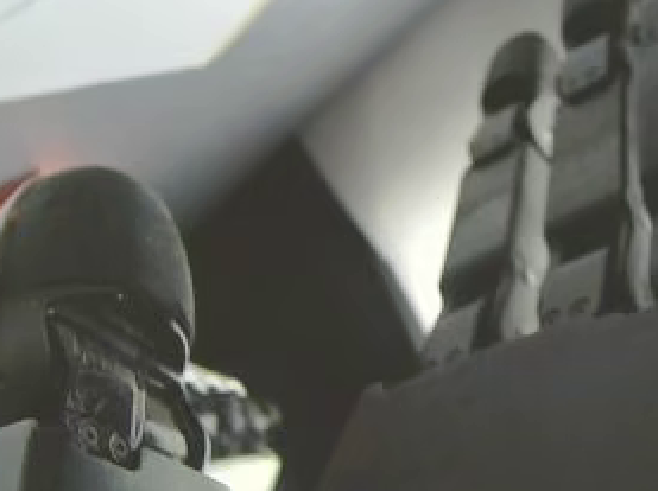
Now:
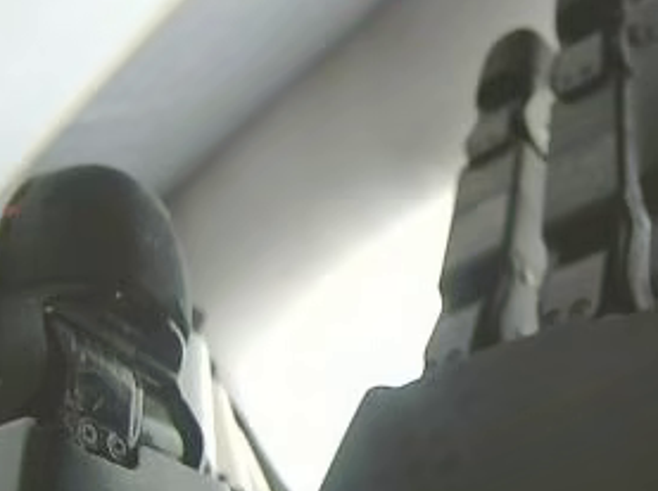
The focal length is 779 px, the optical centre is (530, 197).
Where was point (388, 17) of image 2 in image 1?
out of view
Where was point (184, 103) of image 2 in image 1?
out of view
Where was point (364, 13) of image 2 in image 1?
out of view
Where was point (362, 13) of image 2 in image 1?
out of view
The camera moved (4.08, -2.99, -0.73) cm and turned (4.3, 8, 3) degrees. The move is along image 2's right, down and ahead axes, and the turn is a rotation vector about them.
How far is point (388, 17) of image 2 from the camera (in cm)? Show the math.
Same point in image 1: out of view, so can't triangulate
Depth by eye ~ 40.0 cm
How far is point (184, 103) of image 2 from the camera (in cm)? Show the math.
Same point in image 1: out of view, so can't triangulate
Depth by eye ~ 35.3 cm
